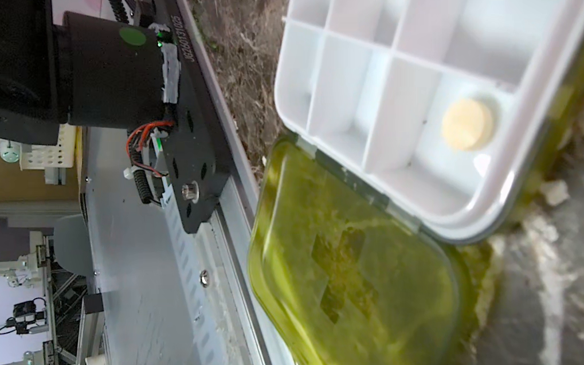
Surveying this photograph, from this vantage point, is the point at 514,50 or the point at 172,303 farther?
the point at 172,303

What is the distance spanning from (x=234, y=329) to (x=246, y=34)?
0.471 ft

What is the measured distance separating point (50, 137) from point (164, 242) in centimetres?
11.1

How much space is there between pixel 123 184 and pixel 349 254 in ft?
1.254

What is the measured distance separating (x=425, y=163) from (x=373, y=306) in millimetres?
50

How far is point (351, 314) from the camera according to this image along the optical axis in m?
0.132

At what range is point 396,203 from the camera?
0.097m

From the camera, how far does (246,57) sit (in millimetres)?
200

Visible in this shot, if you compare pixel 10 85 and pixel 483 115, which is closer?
pixel 483 115

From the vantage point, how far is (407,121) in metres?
0.095

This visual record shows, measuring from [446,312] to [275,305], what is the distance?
3.59 inches

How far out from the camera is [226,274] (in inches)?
8.74

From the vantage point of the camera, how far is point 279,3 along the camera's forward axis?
0.172 m

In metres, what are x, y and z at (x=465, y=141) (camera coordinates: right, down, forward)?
(0.038, -0.008, 0.082)

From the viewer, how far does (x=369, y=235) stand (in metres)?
0.124

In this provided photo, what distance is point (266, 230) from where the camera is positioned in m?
0.177

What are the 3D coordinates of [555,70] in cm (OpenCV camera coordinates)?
(4.7, -1.9, 6.8)

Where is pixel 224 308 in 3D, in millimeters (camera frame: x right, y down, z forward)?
(-37, 67, 216)

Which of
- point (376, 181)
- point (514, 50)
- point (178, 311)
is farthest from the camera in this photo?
point (178, 311)

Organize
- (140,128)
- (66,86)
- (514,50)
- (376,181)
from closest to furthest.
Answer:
1. (514,50)
2. (376,181)
3. (66,86)
4. (140,128)

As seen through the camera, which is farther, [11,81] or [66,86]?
[66,86]

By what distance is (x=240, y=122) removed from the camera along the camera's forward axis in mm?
206

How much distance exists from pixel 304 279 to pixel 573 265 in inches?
3.91
